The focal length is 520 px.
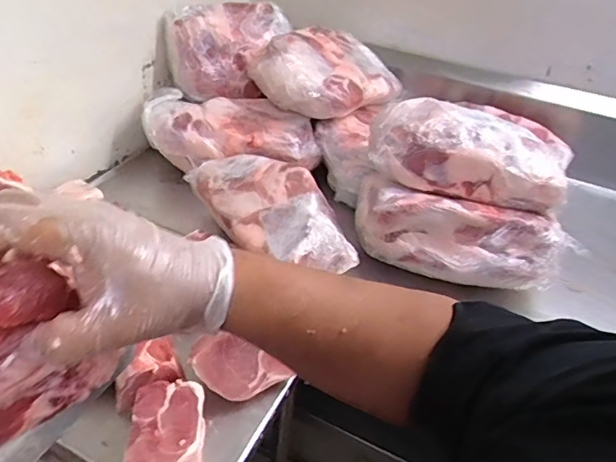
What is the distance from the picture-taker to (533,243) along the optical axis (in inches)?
35.88

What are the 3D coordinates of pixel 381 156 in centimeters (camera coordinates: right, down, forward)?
(12.9, -13.1, 92.1)

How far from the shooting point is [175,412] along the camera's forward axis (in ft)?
2.225

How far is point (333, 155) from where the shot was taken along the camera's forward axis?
3.752 ft

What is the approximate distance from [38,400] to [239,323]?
13.2 centimetres

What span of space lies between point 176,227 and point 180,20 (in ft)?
1.488

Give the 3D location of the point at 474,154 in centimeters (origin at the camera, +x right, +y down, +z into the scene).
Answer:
(29.2, -13.4, 91.9)

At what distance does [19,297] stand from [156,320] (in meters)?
0.072

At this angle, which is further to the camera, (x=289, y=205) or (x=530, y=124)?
(x=530, y=124)

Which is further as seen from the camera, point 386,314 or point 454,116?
point 454,116

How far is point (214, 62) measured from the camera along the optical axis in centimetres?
118.9

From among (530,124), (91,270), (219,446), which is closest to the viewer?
(91,270)

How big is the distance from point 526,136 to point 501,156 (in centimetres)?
8.2

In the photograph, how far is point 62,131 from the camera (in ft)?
3.398

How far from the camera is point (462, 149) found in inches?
36.04

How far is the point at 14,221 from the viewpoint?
0.881 feet

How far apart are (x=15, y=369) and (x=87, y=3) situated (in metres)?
0.886

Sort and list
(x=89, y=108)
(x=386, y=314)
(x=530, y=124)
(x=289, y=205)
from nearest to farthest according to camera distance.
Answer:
(x=386, y=314) < (x=289, y=205) < (x=89, y=108) < (x=530, y=124)

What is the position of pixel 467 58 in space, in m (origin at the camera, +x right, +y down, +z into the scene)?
(0.420, -0.454, 1.380)

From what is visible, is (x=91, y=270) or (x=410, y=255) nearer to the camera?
(x=91, y=270)

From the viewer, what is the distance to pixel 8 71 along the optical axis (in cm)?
91.1

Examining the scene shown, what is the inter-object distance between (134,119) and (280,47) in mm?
368

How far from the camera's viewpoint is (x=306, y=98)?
1.091 meters
